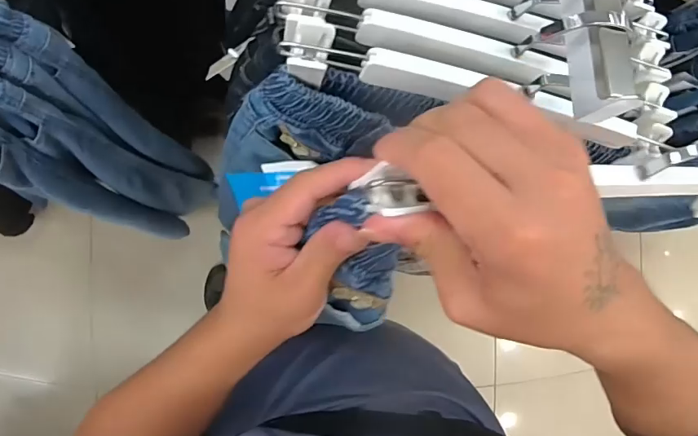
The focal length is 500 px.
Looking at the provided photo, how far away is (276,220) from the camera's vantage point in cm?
26.2

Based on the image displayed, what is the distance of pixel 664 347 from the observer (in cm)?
20.9

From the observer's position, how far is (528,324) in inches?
7.06

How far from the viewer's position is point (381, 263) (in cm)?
28.7

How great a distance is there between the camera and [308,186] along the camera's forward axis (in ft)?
0.840

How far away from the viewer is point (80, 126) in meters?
0.479

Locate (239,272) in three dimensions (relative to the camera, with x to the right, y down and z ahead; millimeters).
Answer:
(-63, 32, 284)

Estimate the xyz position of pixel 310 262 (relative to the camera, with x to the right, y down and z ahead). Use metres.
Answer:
(-0.021, 0.024, 0.269)

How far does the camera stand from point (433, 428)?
13.93 inches

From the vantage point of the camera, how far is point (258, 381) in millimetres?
410

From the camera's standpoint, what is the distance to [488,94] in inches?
7.45

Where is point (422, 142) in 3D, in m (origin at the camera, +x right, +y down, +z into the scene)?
(0.027, -0.028, 0.180)
